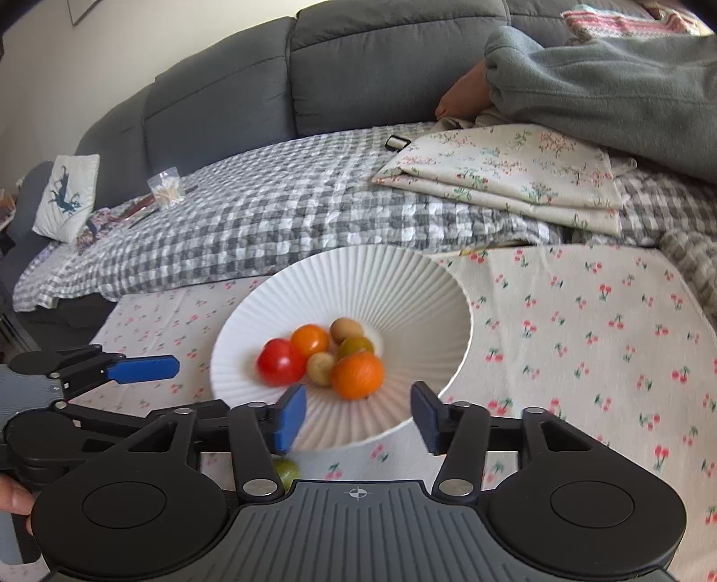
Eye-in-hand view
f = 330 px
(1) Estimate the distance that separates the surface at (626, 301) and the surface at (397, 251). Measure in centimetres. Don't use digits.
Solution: Twenty-three centimetres.
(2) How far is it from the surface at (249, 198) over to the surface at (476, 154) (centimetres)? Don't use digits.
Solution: Thirty-four centimetres.
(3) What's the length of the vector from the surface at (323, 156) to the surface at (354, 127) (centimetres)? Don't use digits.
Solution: Twenty centimetres.
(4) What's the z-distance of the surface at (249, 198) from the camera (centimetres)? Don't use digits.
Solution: Forty-seven centimetres.
